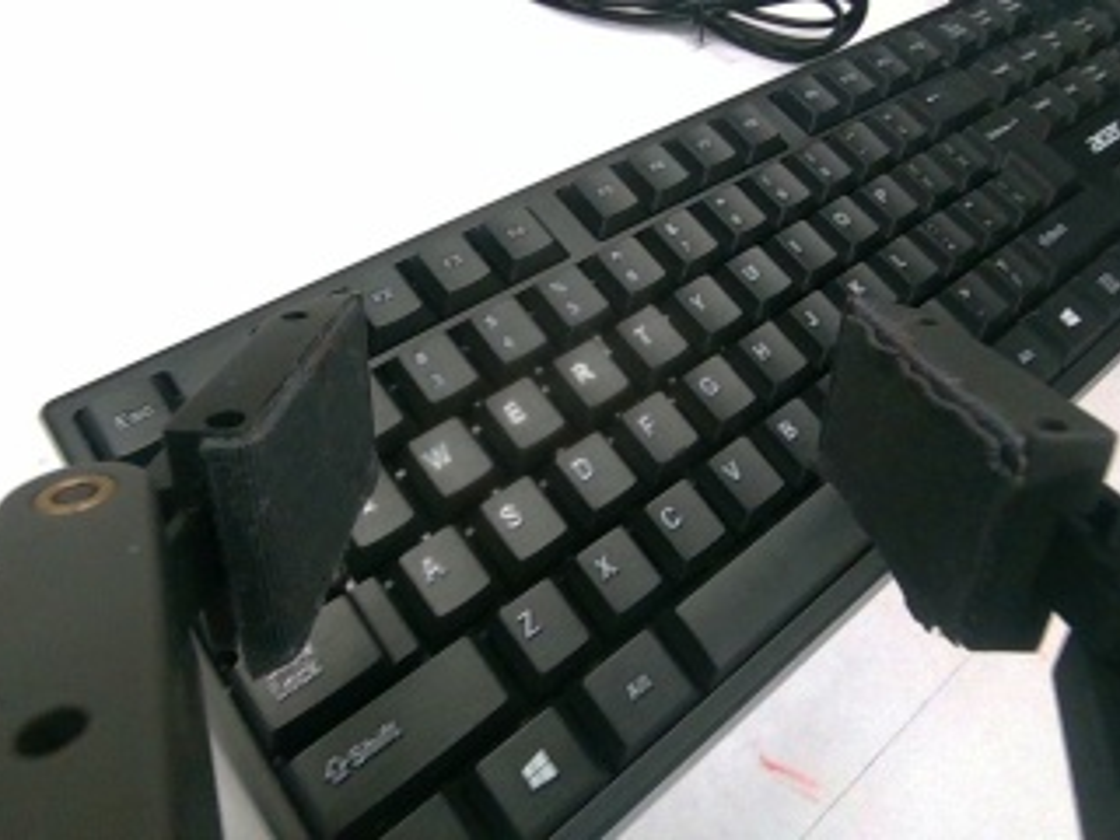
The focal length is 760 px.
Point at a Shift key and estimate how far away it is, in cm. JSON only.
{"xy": [376, 761], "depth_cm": 12.7}
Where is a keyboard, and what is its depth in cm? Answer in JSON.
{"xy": [1006, 169], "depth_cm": 23.5}
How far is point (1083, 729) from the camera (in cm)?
6.8
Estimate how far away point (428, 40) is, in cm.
24.9
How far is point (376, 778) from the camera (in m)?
0.126
